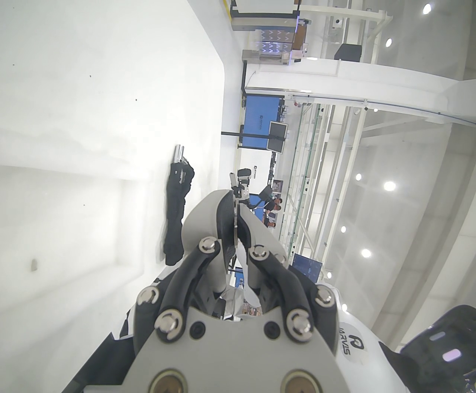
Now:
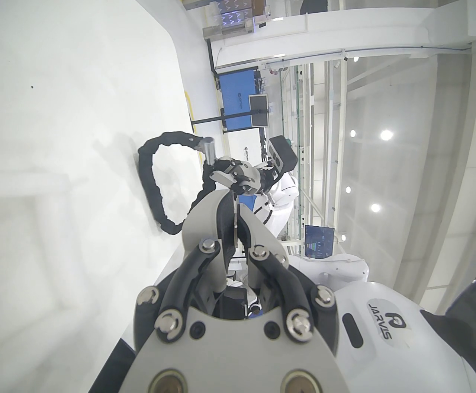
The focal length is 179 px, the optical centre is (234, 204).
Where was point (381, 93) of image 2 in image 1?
[392, 146]
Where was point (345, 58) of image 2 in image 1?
[365, 108]
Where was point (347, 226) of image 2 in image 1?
[334, 265]
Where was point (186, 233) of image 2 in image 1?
on the gripper
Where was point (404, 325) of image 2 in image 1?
[362, 347]
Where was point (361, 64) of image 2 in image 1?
[380, 116]
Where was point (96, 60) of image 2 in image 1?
[172, 82]
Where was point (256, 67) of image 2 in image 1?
[283, 96]
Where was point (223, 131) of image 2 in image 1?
[238, 146]
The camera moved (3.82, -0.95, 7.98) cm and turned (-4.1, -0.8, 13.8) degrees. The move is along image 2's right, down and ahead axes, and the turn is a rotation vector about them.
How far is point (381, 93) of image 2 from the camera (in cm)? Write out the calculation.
In image 1: (392, 146)
Lens distortion: too large to triangulate
Depth ≈ 370.4 cm
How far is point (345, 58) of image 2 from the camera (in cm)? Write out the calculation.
In image 1: (365, 108)
Lens distortion: too large to triangulate
Depth ≈ 316.0 cm
